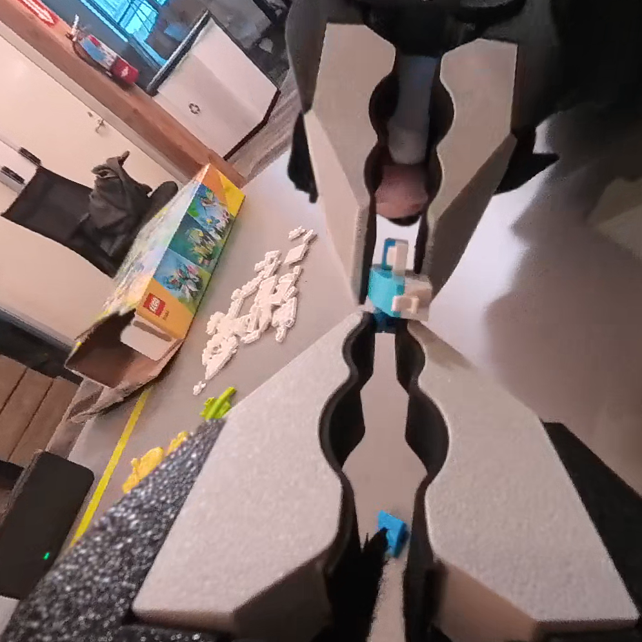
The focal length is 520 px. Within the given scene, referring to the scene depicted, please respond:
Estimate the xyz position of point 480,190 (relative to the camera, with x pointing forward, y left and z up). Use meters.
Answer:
(0.154, -0.049, 0.037)

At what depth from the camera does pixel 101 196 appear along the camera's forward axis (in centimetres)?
323.5

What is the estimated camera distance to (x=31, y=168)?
14.602ft

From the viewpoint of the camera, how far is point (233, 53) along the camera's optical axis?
15.029 feet

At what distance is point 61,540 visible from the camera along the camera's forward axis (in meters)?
0.517

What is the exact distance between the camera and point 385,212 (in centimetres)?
24.5

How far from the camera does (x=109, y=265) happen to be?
10.196 feet

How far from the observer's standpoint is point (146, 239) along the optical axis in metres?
0.748

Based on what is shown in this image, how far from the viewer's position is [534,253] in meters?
0.258

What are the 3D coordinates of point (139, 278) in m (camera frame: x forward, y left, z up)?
(0.636, 0.201, 0.042)

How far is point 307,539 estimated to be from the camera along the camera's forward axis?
7.1 centimetres

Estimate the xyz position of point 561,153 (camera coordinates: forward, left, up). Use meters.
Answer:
(0.289, -0.138, 0.091)
